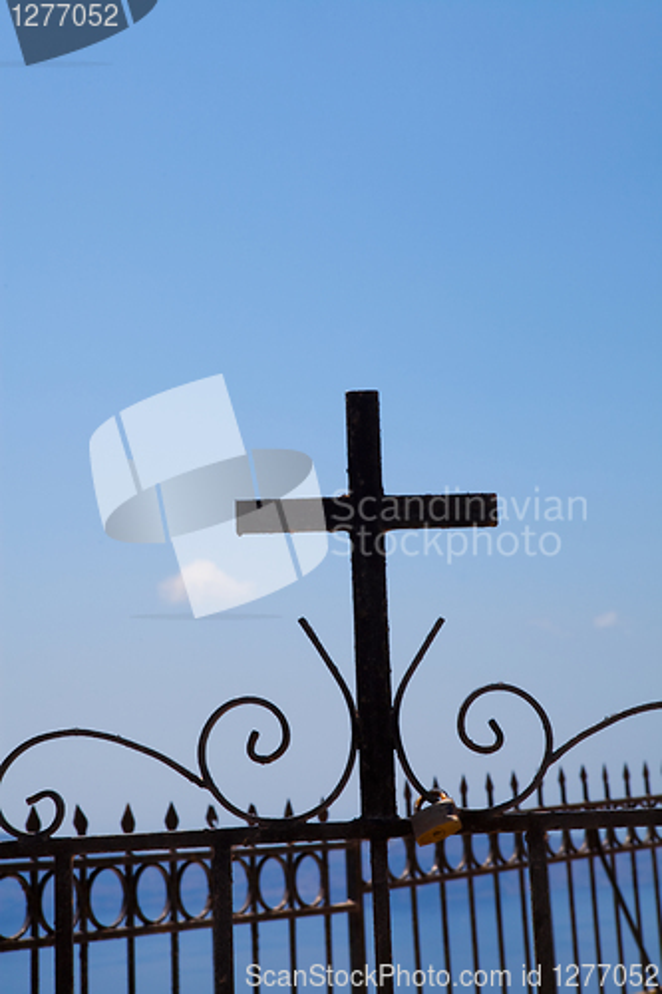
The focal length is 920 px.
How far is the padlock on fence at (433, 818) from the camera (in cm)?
291.6
